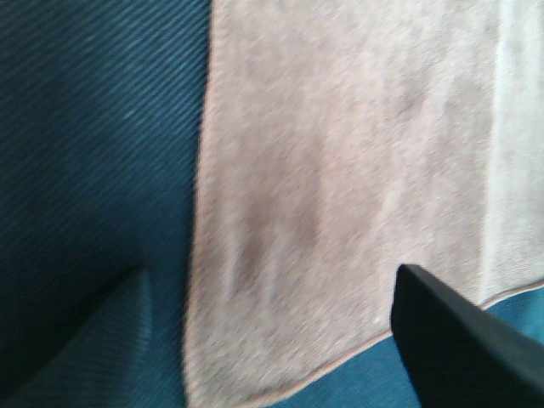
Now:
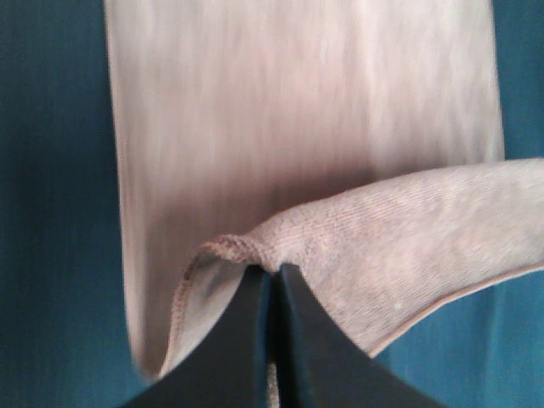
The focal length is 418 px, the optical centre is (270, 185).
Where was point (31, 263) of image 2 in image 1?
out of view
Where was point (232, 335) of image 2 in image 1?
on the gripper
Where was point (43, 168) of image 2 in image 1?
out of view
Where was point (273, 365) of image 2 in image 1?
on the gripper
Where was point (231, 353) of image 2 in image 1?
on the gripper
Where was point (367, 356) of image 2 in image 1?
on the gripper
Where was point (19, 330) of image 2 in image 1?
out of view
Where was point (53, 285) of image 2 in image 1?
out of view
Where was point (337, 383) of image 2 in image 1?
on the gripper
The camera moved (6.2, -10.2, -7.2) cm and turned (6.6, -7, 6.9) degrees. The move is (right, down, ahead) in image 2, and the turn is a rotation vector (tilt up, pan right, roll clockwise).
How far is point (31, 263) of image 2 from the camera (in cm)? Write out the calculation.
Match in image 1: out of view, so can't triangulate
Depth ≈ 17.9 cm
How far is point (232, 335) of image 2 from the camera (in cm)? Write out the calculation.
Match in image 1: it moves with the camera, so can't triangulate
Depth ≈ 8.1 cm
